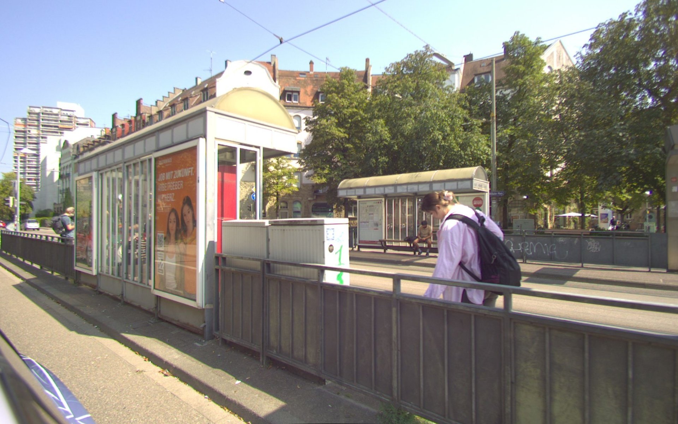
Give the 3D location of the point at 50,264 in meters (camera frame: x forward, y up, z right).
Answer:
(8.89, -1.30, -7.14)

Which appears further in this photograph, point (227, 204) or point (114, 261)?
point (114, 261)

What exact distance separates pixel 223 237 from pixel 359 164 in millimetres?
25259

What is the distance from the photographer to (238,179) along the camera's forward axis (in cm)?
423

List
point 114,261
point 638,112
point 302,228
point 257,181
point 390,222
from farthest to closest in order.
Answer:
point 638,112 > point 390,222 > point 114,261 > point 257,181 > point 302,228

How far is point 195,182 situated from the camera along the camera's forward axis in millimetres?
3994

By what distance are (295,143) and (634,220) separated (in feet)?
226

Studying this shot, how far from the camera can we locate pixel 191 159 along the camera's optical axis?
406 cm

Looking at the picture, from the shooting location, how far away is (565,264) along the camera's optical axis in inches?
403

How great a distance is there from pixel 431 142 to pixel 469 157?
2325 millimetres

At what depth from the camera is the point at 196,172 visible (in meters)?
3.97

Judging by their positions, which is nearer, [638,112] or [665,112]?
[665,112]

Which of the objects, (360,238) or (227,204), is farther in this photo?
(360,238)

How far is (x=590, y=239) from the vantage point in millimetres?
18094

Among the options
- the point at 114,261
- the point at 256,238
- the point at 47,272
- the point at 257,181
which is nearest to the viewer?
the point at 256,238

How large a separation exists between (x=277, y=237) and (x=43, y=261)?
9750mm

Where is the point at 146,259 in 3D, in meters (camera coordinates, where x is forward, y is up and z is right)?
(5.58, -0.75, -2.97)

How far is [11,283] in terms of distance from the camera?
8400 millimetres

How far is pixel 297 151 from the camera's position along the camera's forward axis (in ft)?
16.5

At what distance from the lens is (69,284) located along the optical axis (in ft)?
24.8

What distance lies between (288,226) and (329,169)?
25.0 metres

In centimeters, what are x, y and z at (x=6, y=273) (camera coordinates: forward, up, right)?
(1017, -176, -944)

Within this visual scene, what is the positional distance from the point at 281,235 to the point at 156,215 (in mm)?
2363
